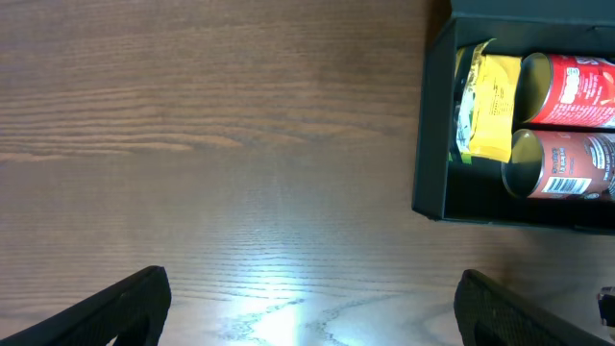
(1) What forward advance puts the fingertips level with the container seen at (x=567, y=82) in centimetres?
Solution: 21.4
(2) Operator question: is the container seen at (x=567, y=82) on the right of the gripper? True or false?
Solution: true
(3) What vertical jog, in the gripper's own frame, puts the fingertips in line with the container seen at (x=567, y=82) in centimetres? Positive means down.
Solution: -2.4
